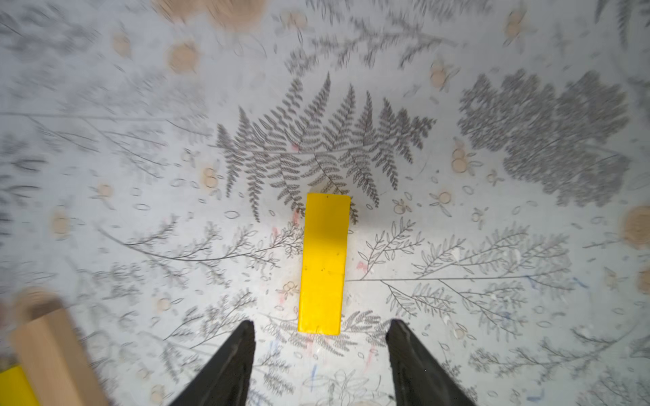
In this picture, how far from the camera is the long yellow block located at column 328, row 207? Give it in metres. 0.152
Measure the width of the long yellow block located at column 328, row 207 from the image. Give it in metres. 0.028
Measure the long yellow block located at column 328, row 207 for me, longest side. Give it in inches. 3.5
